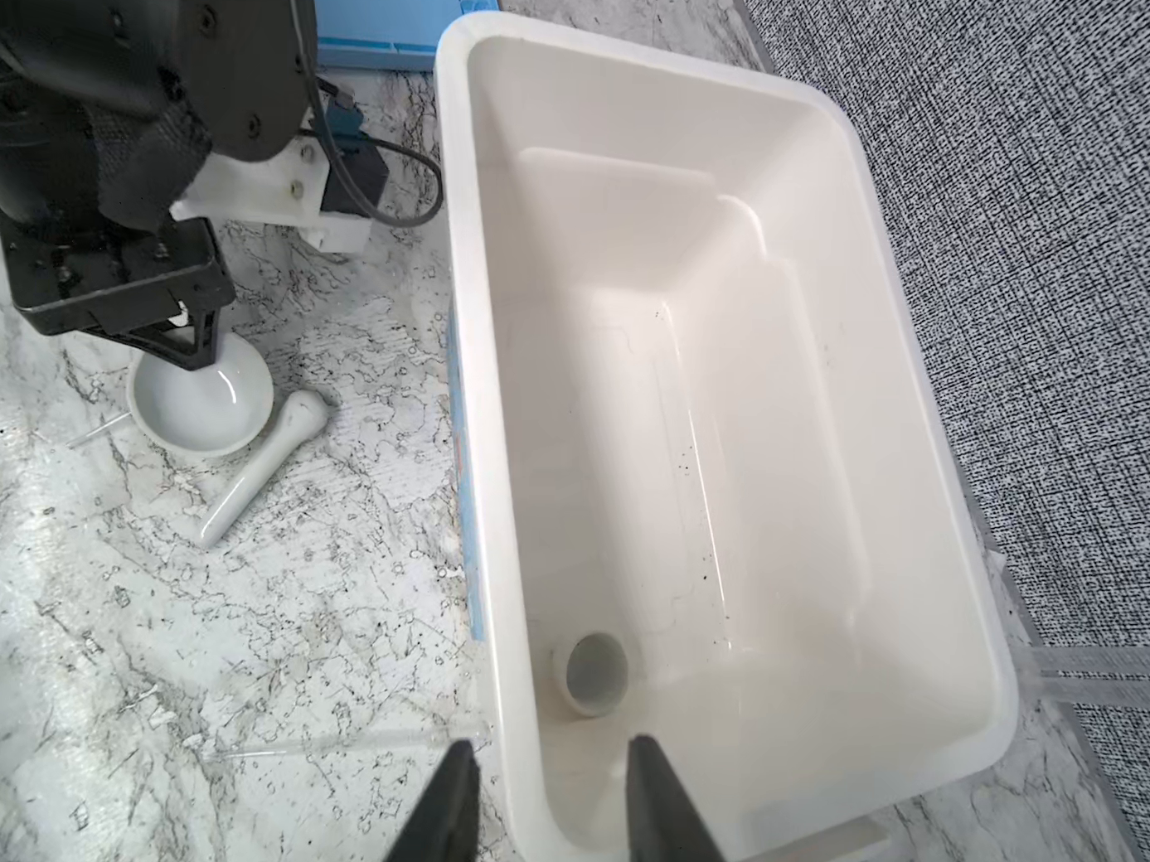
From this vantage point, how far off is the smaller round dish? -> 32.6 cm
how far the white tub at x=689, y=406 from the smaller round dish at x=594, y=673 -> 21.1 cm
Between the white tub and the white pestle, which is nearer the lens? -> the white pestle
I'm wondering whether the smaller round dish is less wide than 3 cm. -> no
